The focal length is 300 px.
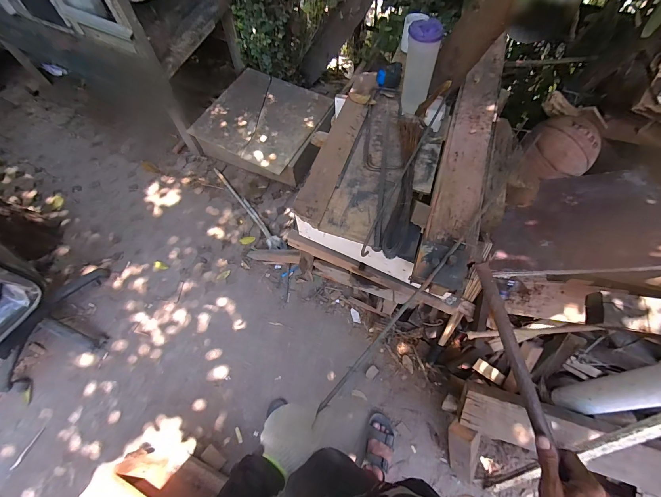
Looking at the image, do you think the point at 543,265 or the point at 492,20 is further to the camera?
the point at 543,265

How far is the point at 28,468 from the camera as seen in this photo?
3.804ft

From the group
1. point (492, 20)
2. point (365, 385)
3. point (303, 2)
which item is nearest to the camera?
point (492, 20)

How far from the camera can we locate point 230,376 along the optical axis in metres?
1.29

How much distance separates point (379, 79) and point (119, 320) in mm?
1484

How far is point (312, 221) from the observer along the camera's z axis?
0.73 metres

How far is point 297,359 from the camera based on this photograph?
1326 mm

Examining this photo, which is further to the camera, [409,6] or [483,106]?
[409,6]

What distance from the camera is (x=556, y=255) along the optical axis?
2.855 feet

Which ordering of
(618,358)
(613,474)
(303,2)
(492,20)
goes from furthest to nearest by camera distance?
(303,2), (618,358), (613,474), (492,20)

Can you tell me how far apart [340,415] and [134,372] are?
0.92 metres

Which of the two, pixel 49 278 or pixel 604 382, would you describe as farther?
pixel 49 278

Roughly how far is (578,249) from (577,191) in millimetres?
230

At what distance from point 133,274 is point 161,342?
38.3cm

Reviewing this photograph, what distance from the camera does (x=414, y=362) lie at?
1224 mm

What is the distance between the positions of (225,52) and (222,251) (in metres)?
1.26

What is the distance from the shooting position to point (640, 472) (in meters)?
0.80

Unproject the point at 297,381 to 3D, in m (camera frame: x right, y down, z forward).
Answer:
(-0.141, 0.573, 1.285)

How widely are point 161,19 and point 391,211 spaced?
1.47m

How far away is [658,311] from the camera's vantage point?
70.5 cm

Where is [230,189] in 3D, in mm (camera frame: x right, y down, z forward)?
(-554, -327, 1652)

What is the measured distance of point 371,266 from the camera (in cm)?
82.1

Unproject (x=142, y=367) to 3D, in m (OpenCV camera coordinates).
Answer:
(-0.833, 0.528, 1.317)
